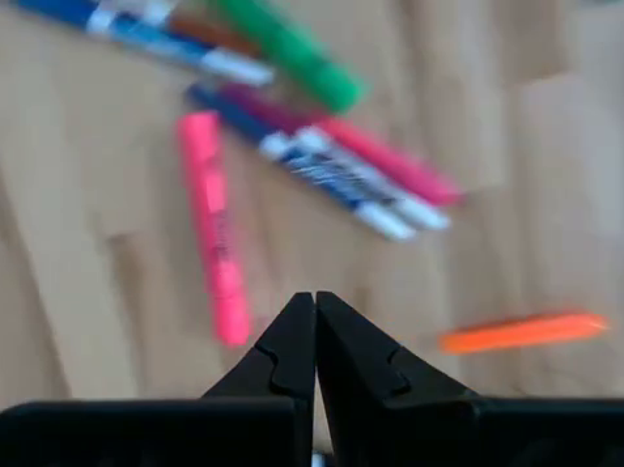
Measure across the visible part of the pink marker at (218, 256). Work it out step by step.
Actual size: about 11.7 cm
Opposite edges: (195, 113), (233, 345)
Apparent size = sqrt((233 - 195)^2 + (345 - 113)^2) = 235 px
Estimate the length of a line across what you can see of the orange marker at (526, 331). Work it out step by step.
Actual size: about 9.1 cm
Opposite edges: (440, 341), (605, 322)
Apparent size = sqrt((605 - 440)^2 + (341 - 322)^2) = 166 px
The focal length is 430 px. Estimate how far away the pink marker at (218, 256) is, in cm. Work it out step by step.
Distance from the camera = focal length * actual size / apparent size = 430 * 11.7 / 235 = 21.4 cm
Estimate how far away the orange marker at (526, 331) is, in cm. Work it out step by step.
Distance from the camera = focal length * actual size / apparent size = 430 * 9.1 / 166 = 23.6 cm
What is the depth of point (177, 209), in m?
0.224
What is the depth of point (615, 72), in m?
0.219
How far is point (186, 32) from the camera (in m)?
0.206
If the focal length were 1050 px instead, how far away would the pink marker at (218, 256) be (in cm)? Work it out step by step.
Distance from the camera = focal length * actual size / apparent size = 1050 * 11.7 / 235 = 52.3 cm
